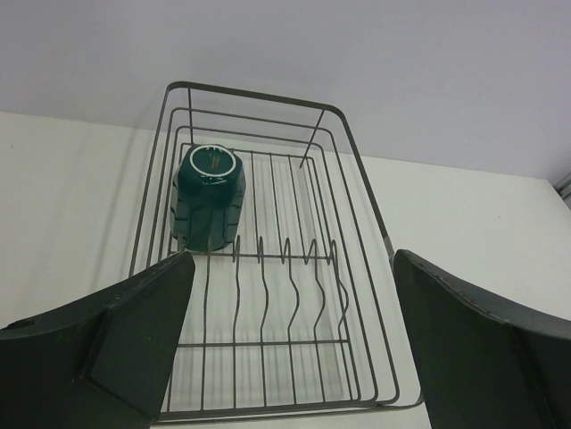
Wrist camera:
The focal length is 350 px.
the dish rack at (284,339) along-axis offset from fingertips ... 2.6 in
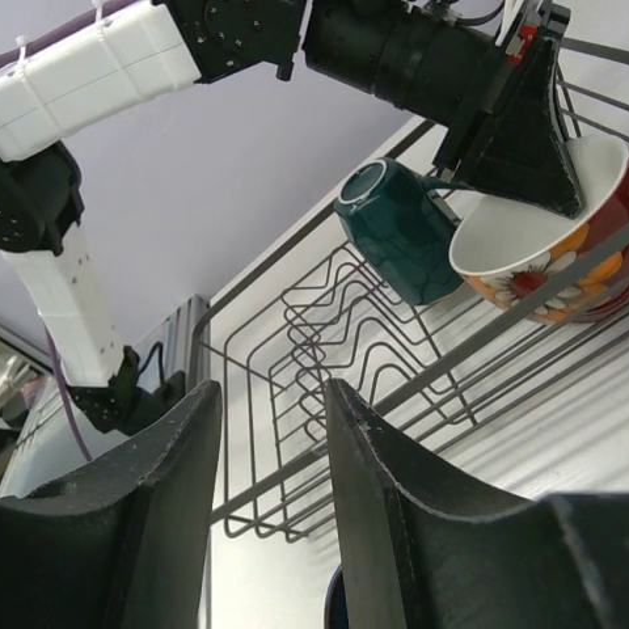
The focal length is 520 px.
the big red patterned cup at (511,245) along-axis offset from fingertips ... 6.8 in
